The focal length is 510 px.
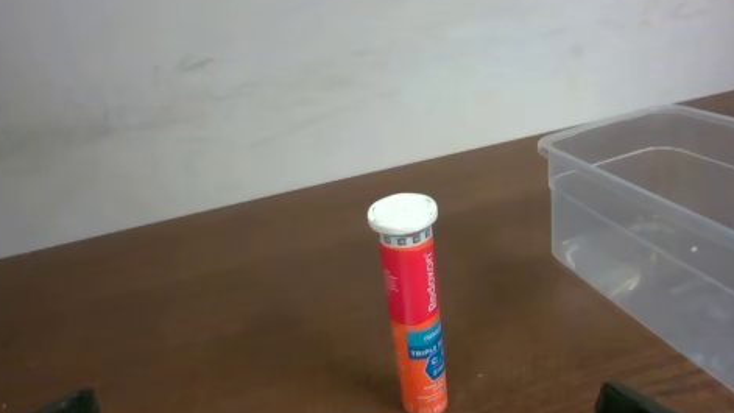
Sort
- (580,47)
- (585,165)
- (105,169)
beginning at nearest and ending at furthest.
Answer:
(585,165)
(105,169)
(580,47)

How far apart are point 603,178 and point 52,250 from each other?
1.935 ft

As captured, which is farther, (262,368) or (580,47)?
(580,47)

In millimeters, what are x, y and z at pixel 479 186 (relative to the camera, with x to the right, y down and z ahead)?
(123, -22, 566)

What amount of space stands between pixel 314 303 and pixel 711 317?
27.2cm

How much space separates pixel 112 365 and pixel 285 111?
0.335 meters

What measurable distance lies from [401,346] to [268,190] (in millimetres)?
396

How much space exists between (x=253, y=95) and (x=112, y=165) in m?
0.182

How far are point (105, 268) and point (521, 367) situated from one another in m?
0.430

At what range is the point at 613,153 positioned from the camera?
41.4cm

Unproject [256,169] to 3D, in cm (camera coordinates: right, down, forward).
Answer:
(-13.5, -4.5, 61.6)

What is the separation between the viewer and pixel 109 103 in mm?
552

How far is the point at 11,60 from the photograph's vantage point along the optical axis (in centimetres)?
51.7

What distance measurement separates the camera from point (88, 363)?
38.7 centimetres

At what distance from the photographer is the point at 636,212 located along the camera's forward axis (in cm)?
31.2

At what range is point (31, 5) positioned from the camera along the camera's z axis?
0.503 metres

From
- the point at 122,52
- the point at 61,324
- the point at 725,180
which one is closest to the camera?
the point at 725,180

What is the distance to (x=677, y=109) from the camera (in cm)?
40.7

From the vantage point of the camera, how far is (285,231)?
53.9 centimetres

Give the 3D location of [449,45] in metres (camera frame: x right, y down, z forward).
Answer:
(0.096, -0.187, 0.605)

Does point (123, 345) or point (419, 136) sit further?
point (419, 136)

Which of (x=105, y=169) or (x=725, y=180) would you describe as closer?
(x=725, y=180)

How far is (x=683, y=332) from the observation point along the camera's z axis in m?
0.308
